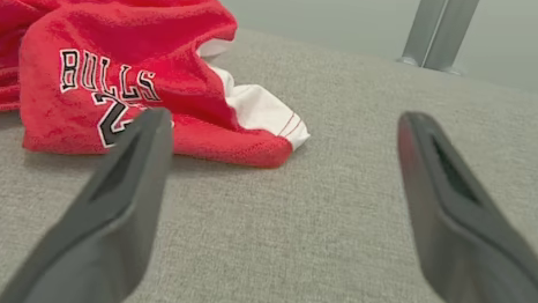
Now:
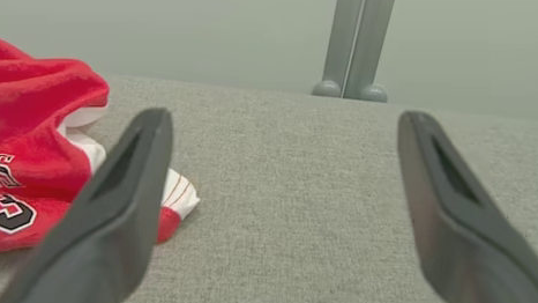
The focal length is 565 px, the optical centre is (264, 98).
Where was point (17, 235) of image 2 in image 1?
hidden
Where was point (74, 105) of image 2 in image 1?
[207, 36]
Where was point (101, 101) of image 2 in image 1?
[229, 35]
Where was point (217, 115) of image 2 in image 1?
[318, 68]
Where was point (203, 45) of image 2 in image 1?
[290, 11]
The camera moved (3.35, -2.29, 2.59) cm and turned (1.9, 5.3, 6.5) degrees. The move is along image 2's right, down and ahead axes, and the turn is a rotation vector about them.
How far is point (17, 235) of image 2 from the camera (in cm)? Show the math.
In image 1: hidden, so can't triangulate
Depth by eye ≈ 24.8 cm
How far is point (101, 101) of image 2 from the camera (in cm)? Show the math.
In image 1: (229, 35)
Lens distortion: small
Corrected for the turn = (229, 35) rotated by (-1.9, -5.3, -6.5) degrees = (170, 61)
Disparity in x = 170 − 101 = 69 px
Pixels from centre = 170 − 264 = -94 px
Depth = (focal length × move right − pixels from centre × move ahead) ÷ disparity = (565 × 3.35 − (-94) × 2.59) ÷ 69 = (1892.75 − (-243.46)) ÷ 69 = 2136.21 ÷ 69 = 31.0 cm
